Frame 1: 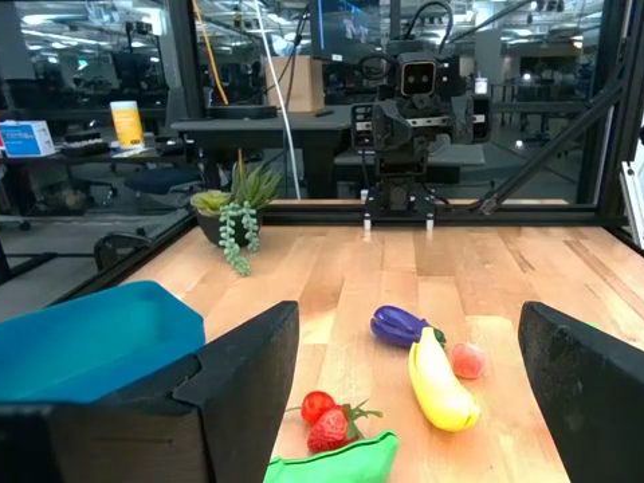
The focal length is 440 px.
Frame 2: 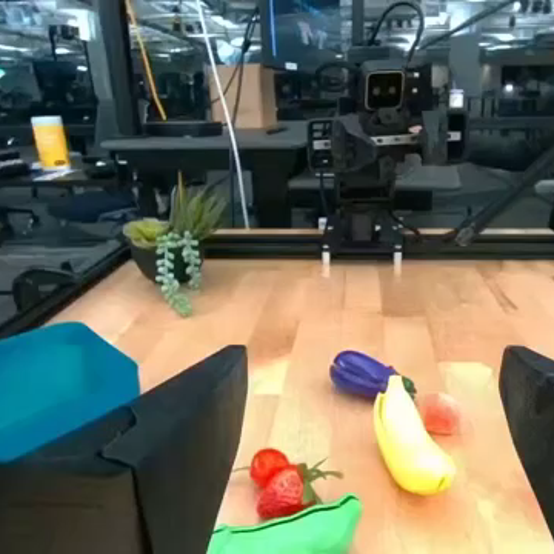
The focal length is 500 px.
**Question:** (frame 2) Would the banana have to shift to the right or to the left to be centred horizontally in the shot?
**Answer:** Left.

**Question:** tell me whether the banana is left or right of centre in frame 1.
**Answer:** Right.

